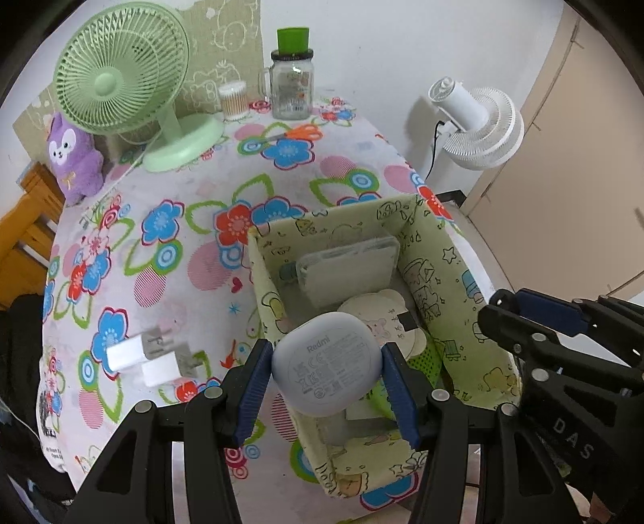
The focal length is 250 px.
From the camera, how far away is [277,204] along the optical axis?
1.014 ft

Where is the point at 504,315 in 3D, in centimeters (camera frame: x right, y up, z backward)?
(9.5, -1.8, -10.4)

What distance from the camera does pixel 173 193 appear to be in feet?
1.034

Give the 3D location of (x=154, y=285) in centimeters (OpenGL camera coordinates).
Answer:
(-21.1, -0.5, -25.5)

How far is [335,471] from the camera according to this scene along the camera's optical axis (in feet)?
0.425

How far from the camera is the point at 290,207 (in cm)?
30.7

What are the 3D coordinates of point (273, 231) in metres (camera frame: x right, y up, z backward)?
(-0.038, 0.037, -0.179)

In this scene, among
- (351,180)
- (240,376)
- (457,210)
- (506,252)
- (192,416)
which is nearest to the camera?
(192,416)

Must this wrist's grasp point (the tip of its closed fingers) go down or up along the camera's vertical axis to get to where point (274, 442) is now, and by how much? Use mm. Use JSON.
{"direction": "down", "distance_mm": 122}

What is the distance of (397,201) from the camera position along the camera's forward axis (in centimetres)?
19.6

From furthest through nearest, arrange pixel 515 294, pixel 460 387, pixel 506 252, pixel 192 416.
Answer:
pixel 506 252, pixel 460 387, pixel 515 294, pixel 192 416

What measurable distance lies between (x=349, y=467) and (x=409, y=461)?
43 millimetres

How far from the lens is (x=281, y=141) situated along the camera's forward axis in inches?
14.49

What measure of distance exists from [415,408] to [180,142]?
1.607 ft

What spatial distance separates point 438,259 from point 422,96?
0.709m

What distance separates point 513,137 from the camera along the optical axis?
0.410 meters

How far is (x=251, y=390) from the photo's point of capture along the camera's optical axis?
0.271 feet

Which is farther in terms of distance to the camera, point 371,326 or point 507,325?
point 371,326

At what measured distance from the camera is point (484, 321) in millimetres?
121

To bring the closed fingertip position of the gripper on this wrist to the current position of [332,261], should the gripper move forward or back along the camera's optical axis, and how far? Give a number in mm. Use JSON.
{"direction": "forward", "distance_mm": 57}

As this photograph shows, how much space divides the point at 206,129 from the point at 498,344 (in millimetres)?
510

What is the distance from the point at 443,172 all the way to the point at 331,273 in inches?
44.56

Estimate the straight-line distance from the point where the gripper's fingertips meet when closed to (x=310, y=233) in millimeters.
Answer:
97

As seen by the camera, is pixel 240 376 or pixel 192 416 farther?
pixel 240 376

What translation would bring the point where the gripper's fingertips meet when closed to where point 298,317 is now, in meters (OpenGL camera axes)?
(-0.026, 0.000, -0.111)

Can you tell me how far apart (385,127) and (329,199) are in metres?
0.547

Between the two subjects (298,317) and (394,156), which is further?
(394,156)
